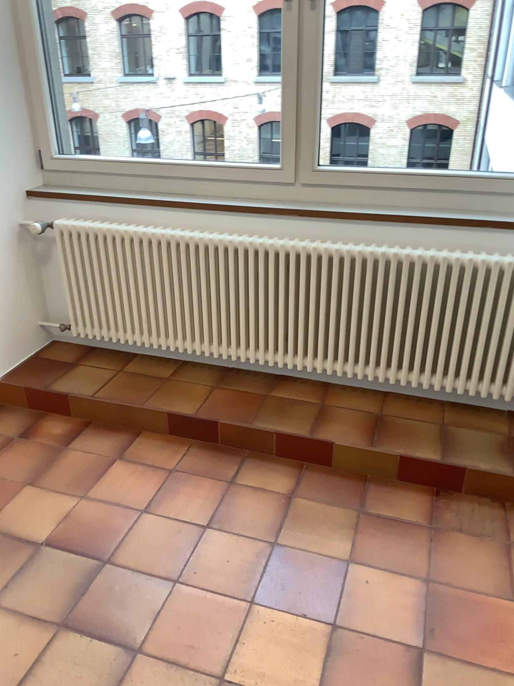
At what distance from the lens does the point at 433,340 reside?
7.83 ft

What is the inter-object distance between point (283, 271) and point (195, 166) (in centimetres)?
68

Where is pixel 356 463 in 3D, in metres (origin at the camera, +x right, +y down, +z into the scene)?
(0.40, 0.51, 2.25)

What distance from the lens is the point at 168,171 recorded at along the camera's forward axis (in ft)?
8.75

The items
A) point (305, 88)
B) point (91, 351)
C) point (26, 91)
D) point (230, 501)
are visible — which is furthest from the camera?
point (91, 351)

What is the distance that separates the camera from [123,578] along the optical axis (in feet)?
5.90

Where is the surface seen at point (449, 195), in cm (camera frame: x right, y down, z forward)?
(77, -56, 227)

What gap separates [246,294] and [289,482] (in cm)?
83

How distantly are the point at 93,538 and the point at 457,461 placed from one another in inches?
53.1

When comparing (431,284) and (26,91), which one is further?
(26,91)

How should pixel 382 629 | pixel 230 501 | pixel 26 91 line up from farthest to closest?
1. pixel 26 91
2. pixel 230 501
3. pixel 382 629

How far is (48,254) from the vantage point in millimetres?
2885

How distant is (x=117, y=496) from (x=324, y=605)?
878 mm

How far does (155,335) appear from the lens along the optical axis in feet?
9.15

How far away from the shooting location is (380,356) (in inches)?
97.5

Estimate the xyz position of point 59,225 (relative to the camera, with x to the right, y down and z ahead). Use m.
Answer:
(-0.94, -0.53, 2.71)

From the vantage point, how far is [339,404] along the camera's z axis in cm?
251

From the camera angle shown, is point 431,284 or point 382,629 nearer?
point 382,629

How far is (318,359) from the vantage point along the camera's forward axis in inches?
101

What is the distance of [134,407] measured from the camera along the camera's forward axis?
2.53m

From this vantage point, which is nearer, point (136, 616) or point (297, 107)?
point (136, 616)

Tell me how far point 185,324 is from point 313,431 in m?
0.82

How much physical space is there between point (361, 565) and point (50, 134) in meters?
2.39
